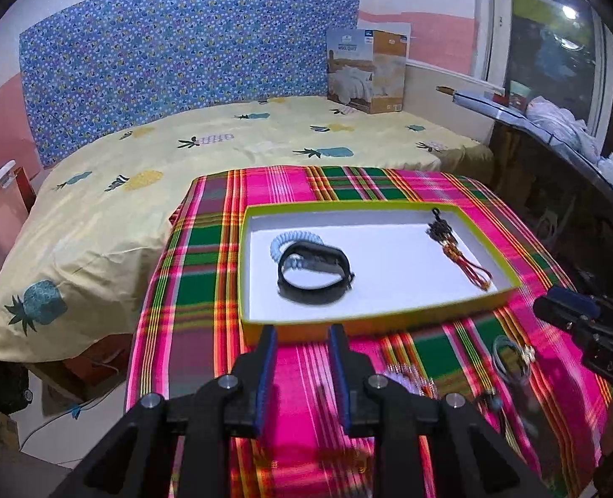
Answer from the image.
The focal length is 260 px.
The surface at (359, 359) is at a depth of 0.091 m.
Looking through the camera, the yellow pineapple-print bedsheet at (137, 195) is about 0.494 m away.
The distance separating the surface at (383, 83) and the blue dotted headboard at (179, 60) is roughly 1.079 m.
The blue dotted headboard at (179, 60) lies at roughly 0.899 m from the camera.
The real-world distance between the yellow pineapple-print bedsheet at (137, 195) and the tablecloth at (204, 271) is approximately 0.412 m.
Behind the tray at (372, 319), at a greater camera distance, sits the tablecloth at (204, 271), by 0.063 m.
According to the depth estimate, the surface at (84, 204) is 0.468 m from the camera.
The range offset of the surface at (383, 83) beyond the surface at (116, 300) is 0.814 m.
